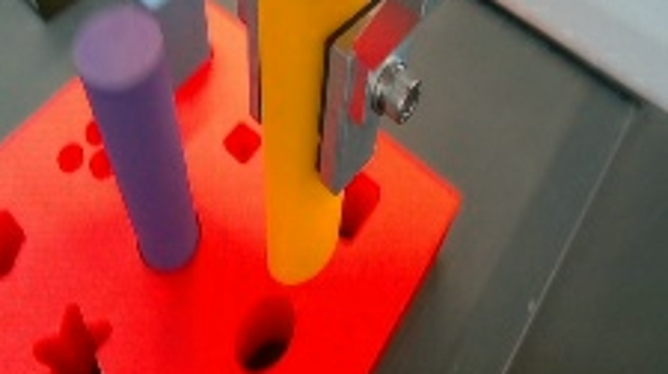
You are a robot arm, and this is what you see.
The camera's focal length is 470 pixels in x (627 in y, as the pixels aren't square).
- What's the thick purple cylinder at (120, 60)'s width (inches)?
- Around 1.1 in, I'd say.
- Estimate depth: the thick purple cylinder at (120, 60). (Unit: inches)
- Its depth is about 6.6 in.
